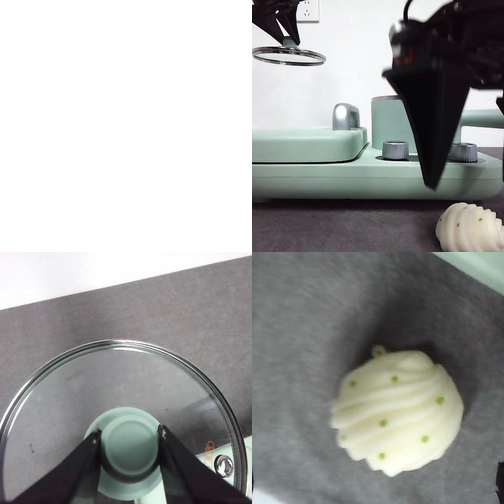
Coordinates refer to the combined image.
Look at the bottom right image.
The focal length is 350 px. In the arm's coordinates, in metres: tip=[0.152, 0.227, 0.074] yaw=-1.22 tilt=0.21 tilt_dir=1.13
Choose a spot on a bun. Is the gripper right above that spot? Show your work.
Bun: pixel (396, 411)
Where the gripper would land: (385, 449)
Offset right in the image ~ 0.004 m
Offset up in the image ~ 0.017 m
Image right, in the arm's axes = (cos(yaw), sin(yaw)) = (cos(-1.22), sin(-1.22)) = (0.344, -0.939)
Image up, in the arm's axes = (-sin(yaw), cos(yaw)) = (0.939, 0.344)
Move = offset right * image right + offset up * image up = 0.004 * (0.344, -0.939) + 0.017 * (0.939, 0.344) = (0.017, 0.002) m
New position = tip + move = (0.152, 0.227) + (0.017, 0.002) = (0.169, 0.229) m
Distance to move = sqrt(0.017**2 + 0.002**2) = 0.017 m
Lined up (within 0.02 m)? 0.017 < 0.02, so yes
